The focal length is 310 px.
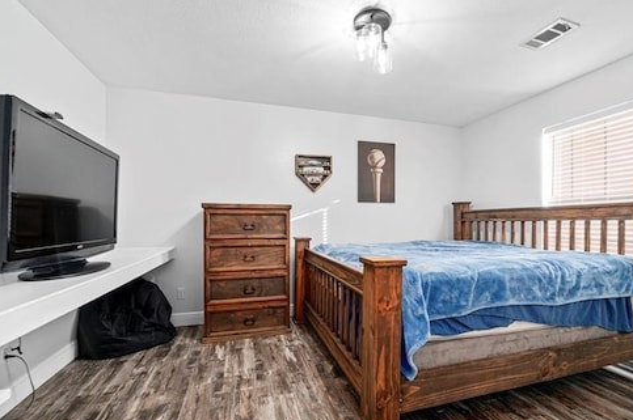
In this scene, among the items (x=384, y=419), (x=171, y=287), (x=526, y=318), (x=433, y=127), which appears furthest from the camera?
(x=433, y=127)

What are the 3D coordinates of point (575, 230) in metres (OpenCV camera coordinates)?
(2.19, 0.18, 2.52)

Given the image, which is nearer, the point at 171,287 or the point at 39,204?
the point at 39,204

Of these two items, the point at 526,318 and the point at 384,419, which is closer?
the point at 384,419

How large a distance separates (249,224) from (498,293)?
6.43 ft

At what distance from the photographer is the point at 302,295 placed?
313 centimetres

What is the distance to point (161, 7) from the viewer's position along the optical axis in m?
1.93

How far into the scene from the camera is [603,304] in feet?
5.74

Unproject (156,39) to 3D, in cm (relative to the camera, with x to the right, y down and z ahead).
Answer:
(-107, -114, 226)

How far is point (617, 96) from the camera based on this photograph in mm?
2300

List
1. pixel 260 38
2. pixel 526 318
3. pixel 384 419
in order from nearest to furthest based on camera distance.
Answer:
pixel 384 419
pixel 526 318
pixel 260 38

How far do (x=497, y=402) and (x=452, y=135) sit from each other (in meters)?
3.14

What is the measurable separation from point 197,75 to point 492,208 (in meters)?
3.24

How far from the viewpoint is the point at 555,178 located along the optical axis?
283 cm

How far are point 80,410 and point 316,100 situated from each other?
2936mm

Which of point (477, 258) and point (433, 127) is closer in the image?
point (477, 258)

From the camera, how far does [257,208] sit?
2.76 m

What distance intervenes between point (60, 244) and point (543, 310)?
2.54m

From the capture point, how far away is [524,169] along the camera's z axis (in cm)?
307

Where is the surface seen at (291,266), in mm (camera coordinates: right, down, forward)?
(-247, 609, 3331)

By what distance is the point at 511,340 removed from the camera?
1.54 meters

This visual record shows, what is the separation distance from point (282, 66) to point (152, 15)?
90cm

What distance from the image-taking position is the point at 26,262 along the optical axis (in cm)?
141
